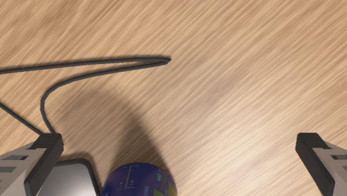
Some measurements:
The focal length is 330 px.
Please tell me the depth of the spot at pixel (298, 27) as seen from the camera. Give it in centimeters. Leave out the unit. 27.1
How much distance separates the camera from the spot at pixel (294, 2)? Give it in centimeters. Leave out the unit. 26.3
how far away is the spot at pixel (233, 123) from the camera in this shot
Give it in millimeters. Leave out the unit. 306
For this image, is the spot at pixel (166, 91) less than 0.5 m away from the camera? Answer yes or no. yes
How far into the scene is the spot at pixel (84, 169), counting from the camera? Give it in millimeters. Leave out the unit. 318
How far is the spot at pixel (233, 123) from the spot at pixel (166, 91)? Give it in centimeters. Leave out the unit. 6.9
